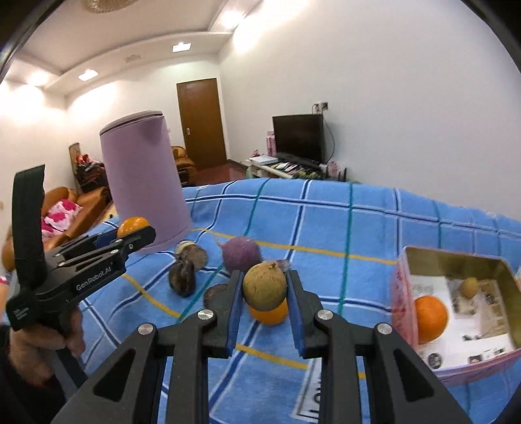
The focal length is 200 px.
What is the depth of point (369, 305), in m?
0.18
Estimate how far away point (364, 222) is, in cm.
27.1
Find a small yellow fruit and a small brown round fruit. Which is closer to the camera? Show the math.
Small yellow fruit: pixel (133, 224), depth ≈ 17.9 cm
Small brown round fruit: pixel (264, 287), depth ≈ 10.5 cm
Comparison: 10.5 < 17.9
Closer: small brown round fruit
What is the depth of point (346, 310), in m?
0.18
